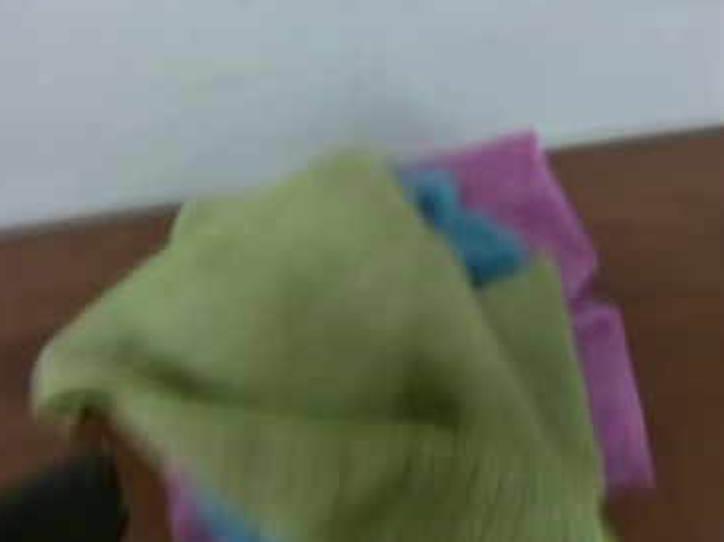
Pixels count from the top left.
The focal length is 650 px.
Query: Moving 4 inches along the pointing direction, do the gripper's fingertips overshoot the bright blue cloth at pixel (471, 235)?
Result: no
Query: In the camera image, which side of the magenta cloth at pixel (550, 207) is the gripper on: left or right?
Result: left
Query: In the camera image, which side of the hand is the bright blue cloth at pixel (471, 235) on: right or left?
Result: right
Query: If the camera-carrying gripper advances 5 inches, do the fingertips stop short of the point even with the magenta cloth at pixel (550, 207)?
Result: yes
